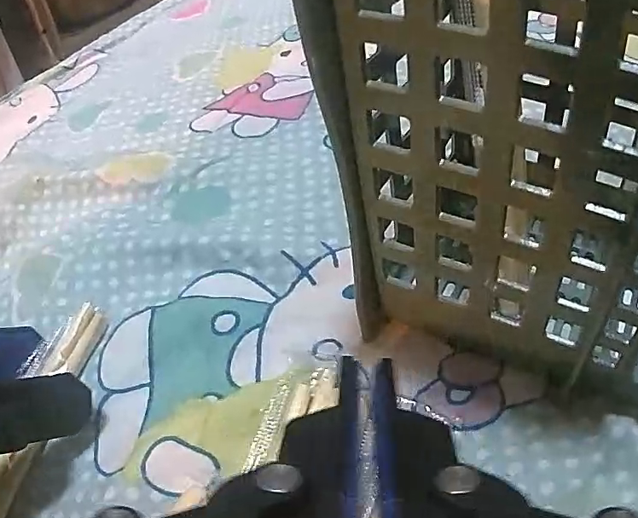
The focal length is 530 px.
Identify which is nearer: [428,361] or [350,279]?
[428,361]

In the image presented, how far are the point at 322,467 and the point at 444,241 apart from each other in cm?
5.7

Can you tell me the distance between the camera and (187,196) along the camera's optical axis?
0.20 metres

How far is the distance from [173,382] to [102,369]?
2.7 centimetres

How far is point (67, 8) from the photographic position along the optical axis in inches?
28.04

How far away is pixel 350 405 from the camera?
0.10 meters

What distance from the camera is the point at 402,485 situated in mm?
81

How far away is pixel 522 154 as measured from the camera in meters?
0.09

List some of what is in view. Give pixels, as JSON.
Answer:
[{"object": "green lattice utensil holder", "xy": [540, 162]}]

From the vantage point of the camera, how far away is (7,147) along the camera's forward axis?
0.832 feet

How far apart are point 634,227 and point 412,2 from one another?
0.174 ft

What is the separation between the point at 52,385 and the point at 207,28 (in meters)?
0.25

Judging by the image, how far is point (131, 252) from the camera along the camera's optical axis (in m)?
0.18

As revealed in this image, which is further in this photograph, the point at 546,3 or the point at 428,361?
the point at 428,361

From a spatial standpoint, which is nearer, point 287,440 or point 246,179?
point 287,440

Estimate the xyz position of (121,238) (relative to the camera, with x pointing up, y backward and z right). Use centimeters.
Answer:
(0.8, -18.9, -7.5)

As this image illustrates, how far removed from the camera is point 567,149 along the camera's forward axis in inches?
3.02

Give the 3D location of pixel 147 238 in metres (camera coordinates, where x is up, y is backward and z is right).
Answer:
(0.007, -0.186, -0.064)
